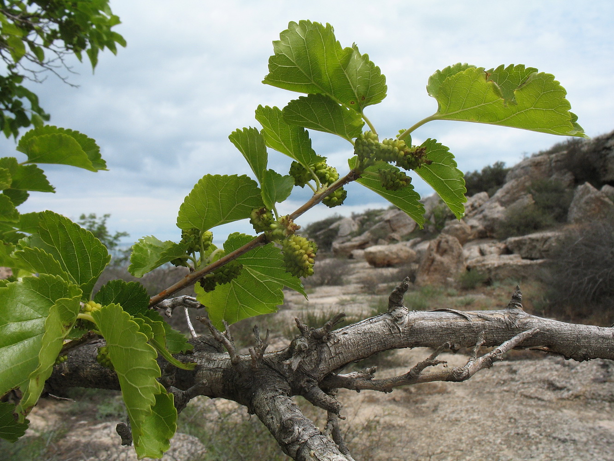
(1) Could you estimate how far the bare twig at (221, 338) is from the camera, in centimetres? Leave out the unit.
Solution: 24.1
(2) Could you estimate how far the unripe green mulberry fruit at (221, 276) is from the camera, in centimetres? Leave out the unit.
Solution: 20.9
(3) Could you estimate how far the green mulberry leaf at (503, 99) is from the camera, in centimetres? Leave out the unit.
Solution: 18.6
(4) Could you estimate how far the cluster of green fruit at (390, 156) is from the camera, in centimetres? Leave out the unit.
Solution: 18.8
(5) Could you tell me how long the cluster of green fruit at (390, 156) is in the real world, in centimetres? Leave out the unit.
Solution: 3.1
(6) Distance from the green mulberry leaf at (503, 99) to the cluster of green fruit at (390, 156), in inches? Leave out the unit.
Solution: 1.9
